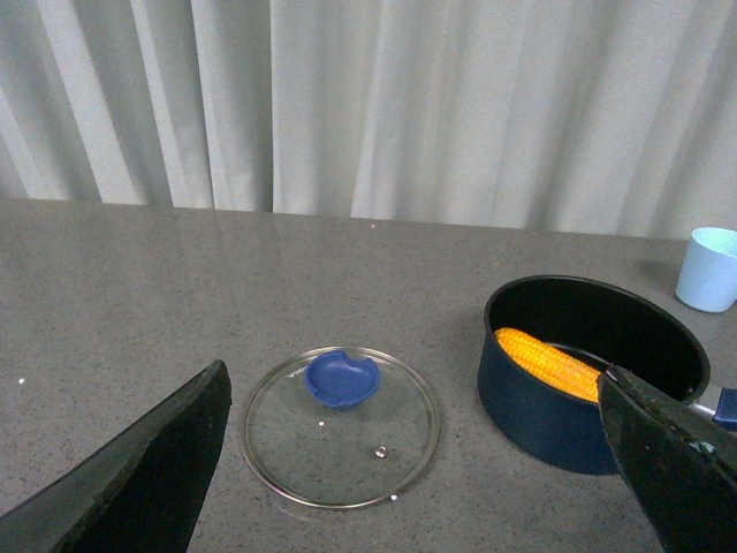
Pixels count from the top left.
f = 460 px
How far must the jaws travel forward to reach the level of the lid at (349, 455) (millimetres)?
171
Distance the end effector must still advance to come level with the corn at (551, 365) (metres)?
0.220
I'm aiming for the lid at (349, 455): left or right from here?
left
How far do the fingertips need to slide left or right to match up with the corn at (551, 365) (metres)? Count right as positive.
+0.145
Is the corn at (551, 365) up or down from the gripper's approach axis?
down
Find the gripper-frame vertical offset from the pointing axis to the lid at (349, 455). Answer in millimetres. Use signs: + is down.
+232
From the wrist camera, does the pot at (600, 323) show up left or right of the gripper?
right
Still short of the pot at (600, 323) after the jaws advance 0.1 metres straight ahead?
Yes
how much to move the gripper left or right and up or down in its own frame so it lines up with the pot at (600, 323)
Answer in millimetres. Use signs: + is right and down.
(+219, +187)
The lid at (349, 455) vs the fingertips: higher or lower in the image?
Lower
